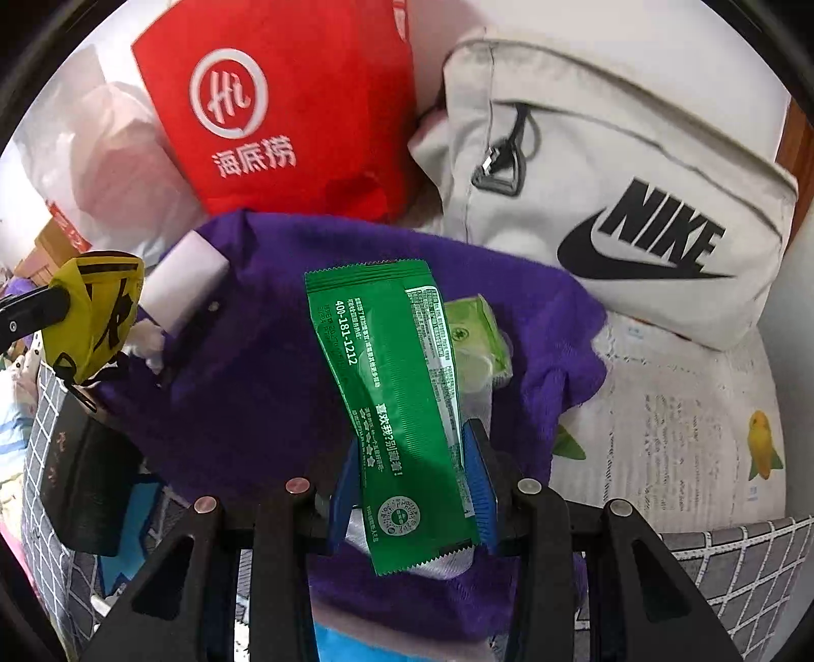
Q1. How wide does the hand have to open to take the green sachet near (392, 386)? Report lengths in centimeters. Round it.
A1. 4 cm or so.

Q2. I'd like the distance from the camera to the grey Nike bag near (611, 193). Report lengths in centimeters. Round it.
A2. Around 14 cm.

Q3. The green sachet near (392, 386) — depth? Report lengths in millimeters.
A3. It's 114 mm away.

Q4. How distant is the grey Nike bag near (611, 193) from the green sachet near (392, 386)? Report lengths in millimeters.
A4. Somewhere around 163 mm.

